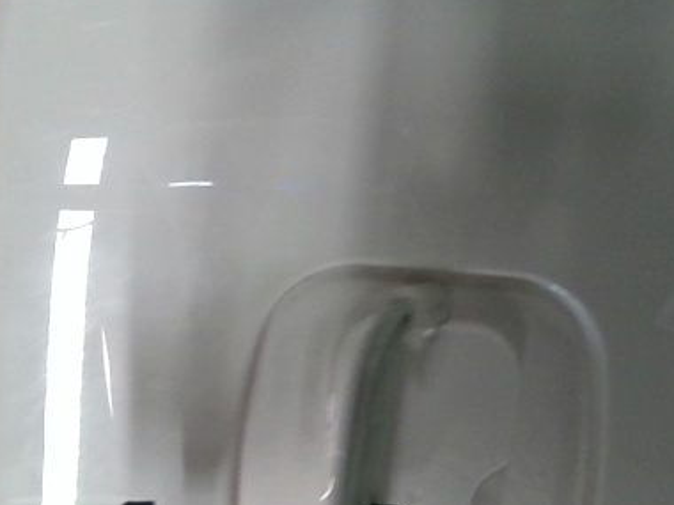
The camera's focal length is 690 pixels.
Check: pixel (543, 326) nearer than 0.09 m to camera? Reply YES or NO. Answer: NO
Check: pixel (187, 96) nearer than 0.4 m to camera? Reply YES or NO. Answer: YES
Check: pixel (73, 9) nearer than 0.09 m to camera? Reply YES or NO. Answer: NO
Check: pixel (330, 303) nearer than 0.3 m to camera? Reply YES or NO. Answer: YES
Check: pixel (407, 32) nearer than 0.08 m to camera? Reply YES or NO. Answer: NO
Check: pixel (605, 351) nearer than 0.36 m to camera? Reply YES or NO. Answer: YES
